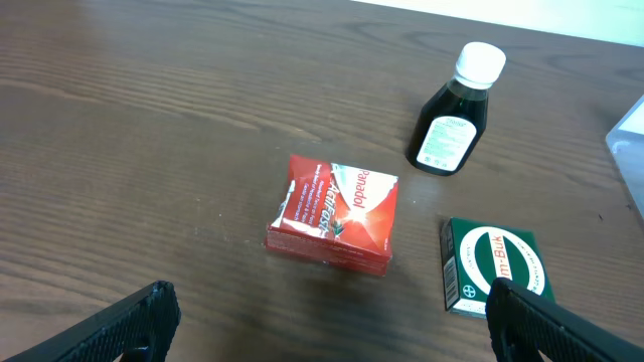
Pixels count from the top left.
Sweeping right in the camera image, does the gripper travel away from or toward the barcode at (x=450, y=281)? toward
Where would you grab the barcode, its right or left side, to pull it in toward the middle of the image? left
